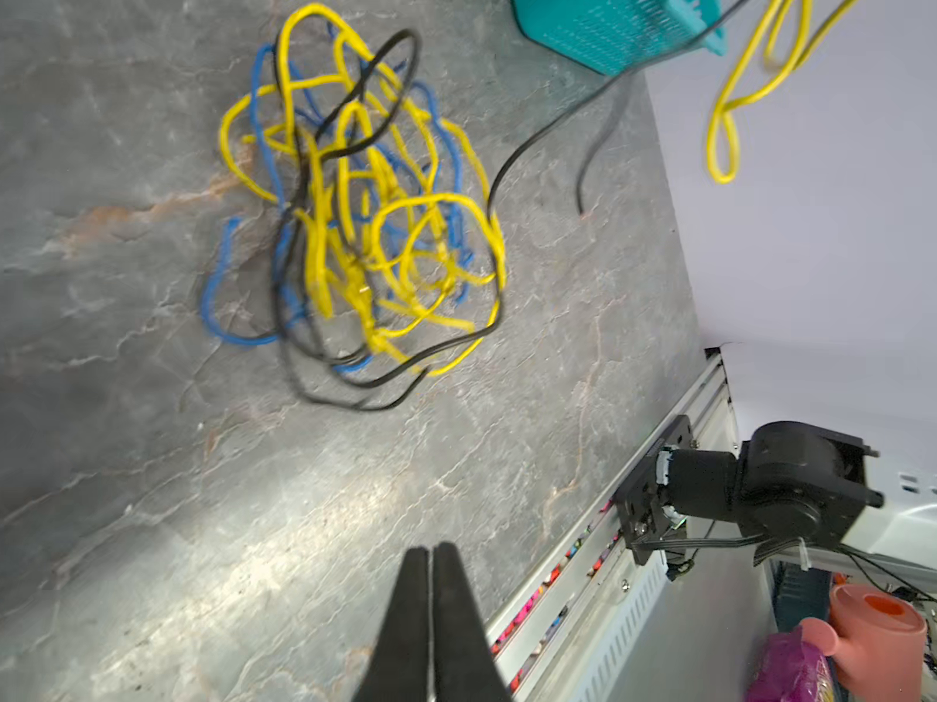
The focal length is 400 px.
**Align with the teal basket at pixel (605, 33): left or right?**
Right for the teal basket at pixel (605, 33).

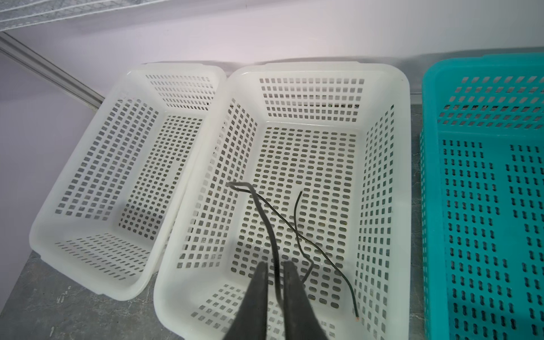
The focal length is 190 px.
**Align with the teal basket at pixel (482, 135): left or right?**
Right for the teal basket at pixel (482, 135).

